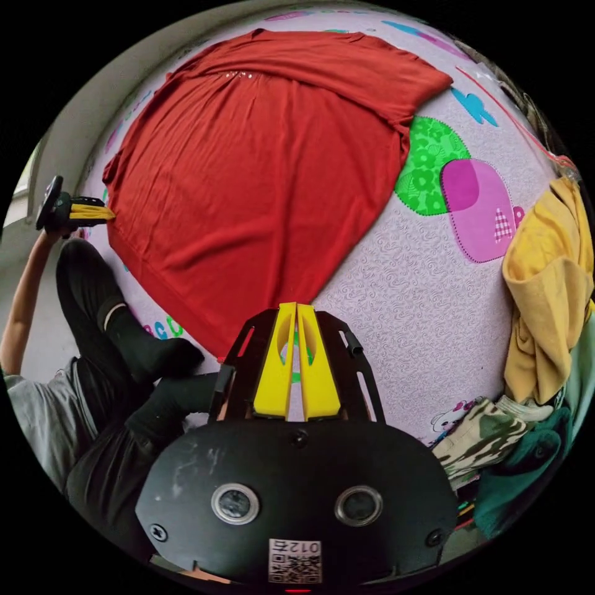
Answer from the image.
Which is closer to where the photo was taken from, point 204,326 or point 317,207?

Point 317,207.

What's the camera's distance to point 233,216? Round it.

17 cm.

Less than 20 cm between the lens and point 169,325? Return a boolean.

False

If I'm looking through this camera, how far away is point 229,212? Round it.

17 cm.

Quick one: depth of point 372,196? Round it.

14 cm.

